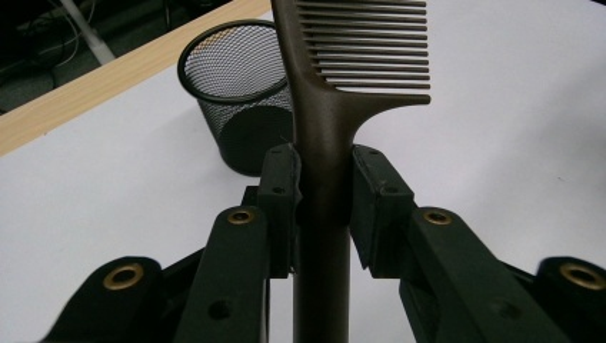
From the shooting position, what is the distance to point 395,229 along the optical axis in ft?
0.25

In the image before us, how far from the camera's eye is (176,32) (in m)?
0.44

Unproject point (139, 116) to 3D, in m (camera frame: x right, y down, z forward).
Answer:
(-0.175, -0.059, 0.330)

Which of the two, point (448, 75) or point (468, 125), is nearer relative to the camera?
point (468, 125)

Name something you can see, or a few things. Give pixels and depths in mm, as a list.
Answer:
- brown comb (322,143): 85 mm

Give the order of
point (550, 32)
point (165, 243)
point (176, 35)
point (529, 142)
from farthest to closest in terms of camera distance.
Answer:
point (176, 35) → point (550, 32) → point (529, 142) → point (165, 243)

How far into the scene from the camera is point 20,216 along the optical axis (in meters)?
0.27

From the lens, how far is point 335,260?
0.09m

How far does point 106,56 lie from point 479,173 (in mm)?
1564

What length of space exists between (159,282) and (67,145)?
0.33 meters

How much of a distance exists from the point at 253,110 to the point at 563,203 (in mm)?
258

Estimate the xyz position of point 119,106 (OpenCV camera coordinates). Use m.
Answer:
(-0.203, -0.072, 0.340)

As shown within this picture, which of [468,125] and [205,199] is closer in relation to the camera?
[205,199]

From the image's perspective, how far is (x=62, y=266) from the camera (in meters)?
0.25

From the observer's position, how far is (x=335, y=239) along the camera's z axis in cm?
8.9

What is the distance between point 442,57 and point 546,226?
207 mm

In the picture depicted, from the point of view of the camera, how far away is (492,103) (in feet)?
1.02

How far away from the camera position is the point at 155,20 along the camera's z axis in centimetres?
152.3
